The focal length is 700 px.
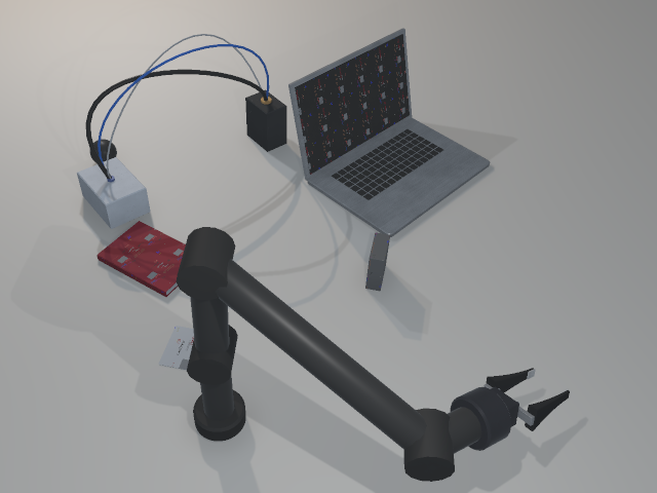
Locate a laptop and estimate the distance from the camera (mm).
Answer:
(375, 139), 1651 mm

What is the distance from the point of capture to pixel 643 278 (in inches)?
54.45

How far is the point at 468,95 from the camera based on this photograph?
1829mm

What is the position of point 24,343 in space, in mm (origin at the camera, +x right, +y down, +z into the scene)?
(-522, 166, 1205)

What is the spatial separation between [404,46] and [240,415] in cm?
95.2

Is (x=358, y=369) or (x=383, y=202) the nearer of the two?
(x=358, y=369)

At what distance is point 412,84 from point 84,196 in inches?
34.90

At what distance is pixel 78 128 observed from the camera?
1647mm

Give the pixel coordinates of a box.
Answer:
(377,261)

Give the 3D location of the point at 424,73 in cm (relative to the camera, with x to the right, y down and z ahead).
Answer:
(25.9, -46.7, 189.6)

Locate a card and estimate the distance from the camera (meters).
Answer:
(179, 348), 1.211 meters

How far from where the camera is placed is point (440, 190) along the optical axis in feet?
5.016

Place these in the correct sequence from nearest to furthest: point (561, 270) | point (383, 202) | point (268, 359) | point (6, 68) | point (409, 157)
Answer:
point (268, 359), point (561, 270), point (383, 202), point (409, 157), point (6, 68)

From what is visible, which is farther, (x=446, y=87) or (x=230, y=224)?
(x=446, y=87)

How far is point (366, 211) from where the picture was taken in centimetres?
147.0

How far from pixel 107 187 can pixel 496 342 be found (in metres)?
0.810

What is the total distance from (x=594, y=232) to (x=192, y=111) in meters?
0.973

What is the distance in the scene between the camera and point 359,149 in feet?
5.318

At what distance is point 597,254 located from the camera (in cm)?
142.7

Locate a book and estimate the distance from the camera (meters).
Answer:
(146, 257), 1.344 meters

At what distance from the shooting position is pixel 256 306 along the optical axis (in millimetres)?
844
